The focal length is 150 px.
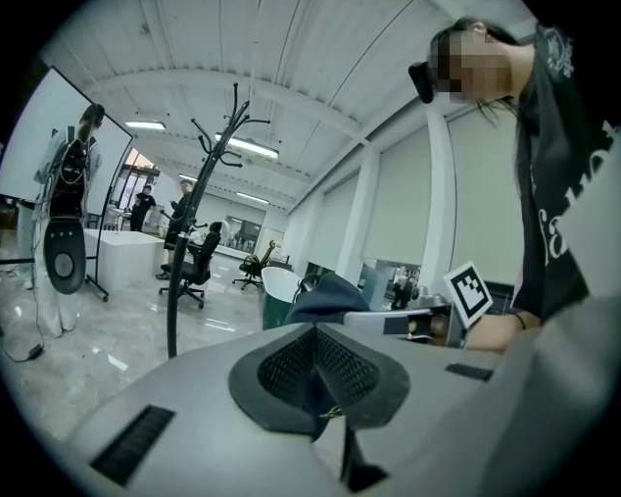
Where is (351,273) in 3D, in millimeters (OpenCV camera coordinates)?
(460, 290, 1625)

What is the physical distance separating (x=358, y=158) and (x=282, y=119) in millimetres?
1361

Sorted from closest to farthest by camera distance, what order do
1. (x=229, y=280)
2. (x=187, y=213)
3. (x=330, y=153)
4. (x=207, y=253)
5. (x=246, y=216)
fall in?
(x=187, y=213), (x=207, y=253), (x=330, y=153), (x=229, y=280), (x=246, y=216)

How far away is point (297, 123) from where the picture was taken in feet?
6.30

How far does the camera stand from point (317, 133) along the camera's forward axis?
6.766 feet

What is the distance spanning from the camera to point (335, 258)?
2.31 m

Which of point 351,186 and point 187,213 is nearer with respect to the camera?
point 187,213

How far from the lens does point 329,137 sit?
208.8cm

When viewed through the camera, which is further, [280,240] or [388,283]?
[280,240]

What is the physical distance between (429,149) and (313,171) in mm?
2635

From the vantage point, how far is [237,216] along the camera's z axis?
4466 millimetres

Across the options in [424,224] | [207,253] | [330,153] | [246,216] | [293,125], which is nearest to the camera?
[424,224]

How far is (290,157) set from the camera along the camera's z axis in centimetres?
290.5

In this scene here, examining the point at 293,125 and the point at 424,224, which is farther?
the point at 293,125

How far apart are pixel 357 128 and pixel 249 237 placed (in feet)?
13.06

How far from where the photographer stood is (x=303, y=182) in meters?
3.48

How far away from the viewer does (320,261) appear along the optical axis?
2773mm

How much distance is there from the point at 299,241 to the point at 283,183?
74.02 inches

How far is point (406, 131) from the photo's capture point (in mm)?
1241

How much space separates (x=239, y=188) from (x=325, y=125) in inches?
140.64

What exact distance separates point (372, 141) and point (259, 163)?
2.56 metres

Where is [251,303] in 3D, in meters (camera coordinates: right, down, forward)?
(-1.034, 0.959, 2.397)

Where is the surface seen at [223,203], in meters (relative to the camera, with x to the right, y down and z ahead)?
(-2.860, -1.484, 4.370)
